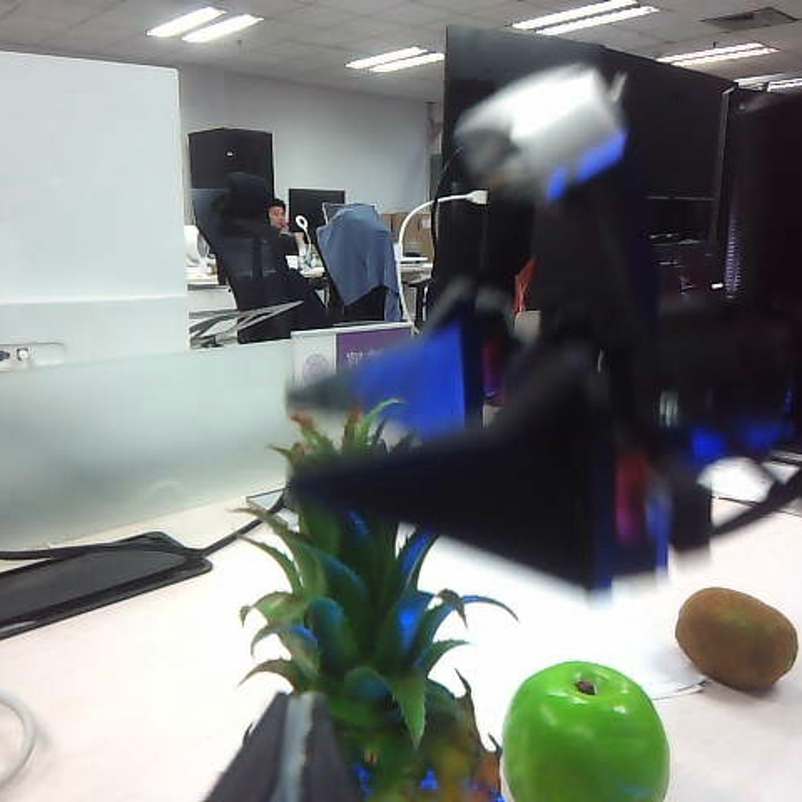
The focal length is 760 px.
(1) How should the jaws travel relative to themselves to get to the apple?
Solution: It needs 10.2 centimetres right, 21.6 centimetres down and 16.3 centimetres forward.
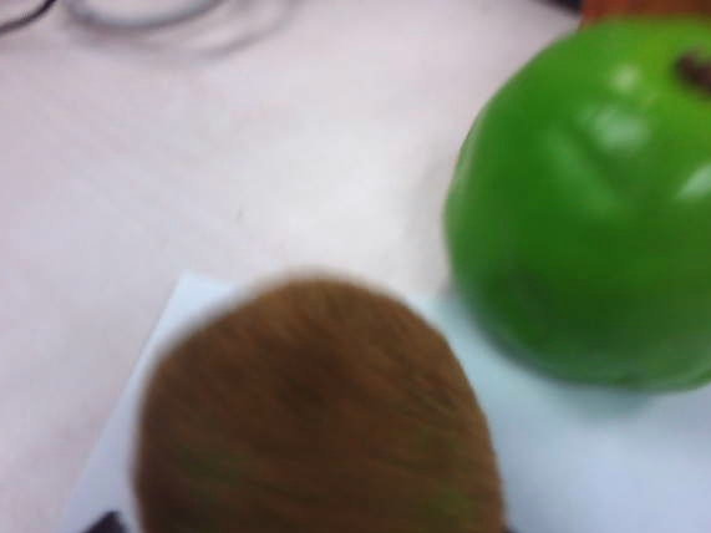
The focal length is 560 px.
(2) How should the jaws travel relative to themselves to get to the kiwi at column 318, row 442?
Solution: It needs 0.3 centimetres right, 1.7 centimetres up and 0.1 centimetres forward.
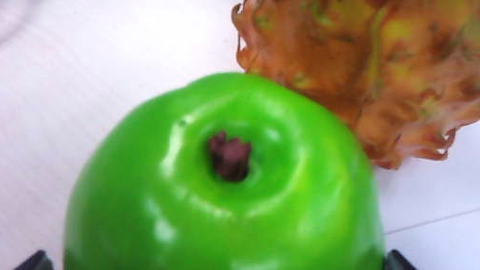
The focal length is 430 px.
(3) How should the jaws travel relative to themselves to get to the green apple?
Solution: It needs 0.3 centimetres right, 2.2 centimetres up and 1.0 centimetres back.
